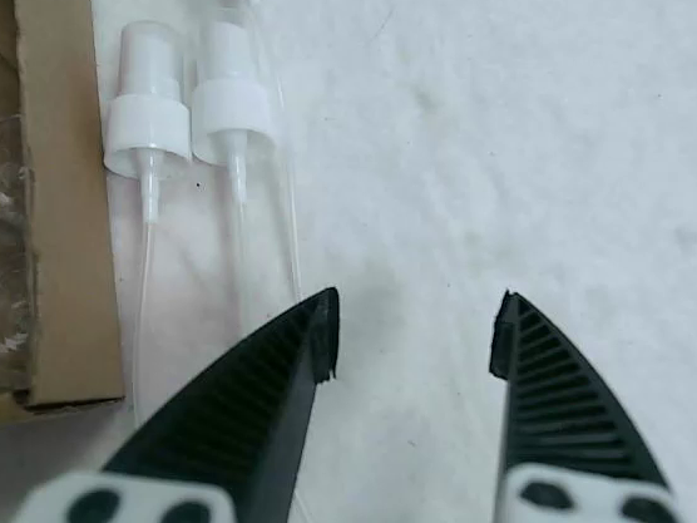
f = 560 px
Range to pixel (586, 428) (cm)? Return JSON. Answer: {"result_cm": 8.7}
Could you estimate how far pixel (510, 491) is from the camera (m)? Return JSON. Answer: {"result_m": 0.072}
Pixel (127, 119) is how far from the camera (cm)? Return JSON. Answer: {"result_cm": 16.4}
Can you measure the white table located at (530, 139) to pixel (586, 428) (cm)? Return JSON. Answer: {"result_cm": 11.4}
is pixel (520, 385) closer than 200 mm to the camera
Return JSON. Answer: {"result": true}
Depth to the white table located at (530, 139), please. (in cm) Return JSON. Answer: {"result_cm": 17.8}
